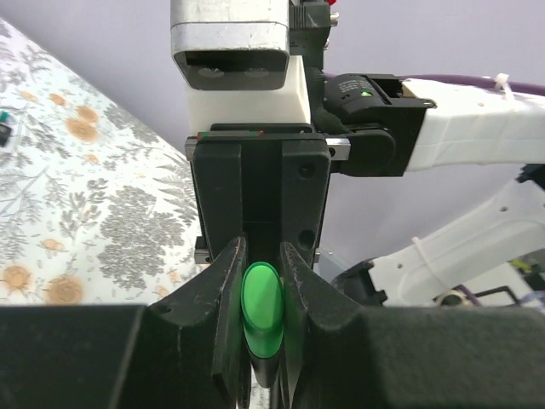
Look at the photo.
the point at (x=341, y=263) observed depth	74.9 centimetres.
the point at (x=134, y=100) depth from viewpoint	57.1 centimetres.
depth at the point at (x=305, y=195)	15.0 centimetres.
